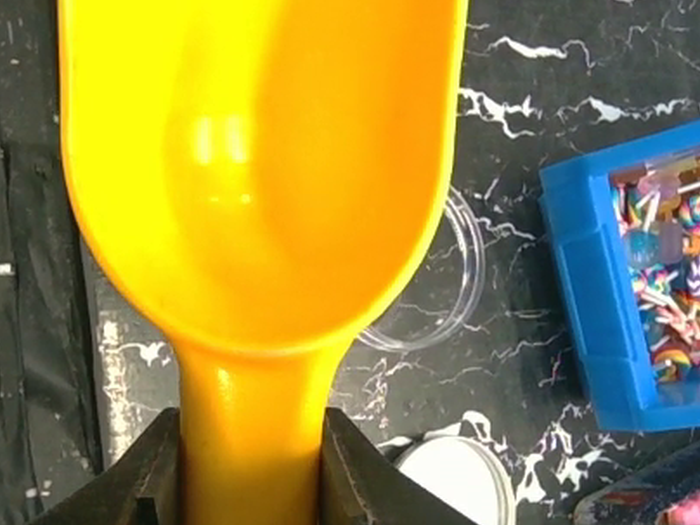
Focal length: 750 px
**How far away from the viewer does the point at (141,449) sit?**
11.3 centimetres

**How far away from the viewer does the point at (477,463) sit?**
41.7 centimetres

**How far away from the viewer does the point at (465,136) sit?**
45.1 centimetres

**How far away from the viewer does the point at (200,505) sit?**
11.1 centimetres

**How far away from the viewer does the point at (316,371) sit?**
11.1 centimetres

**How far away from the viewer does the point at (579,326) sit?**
43.9 centimetres

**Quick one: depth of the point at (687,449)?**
50.4 centimetres

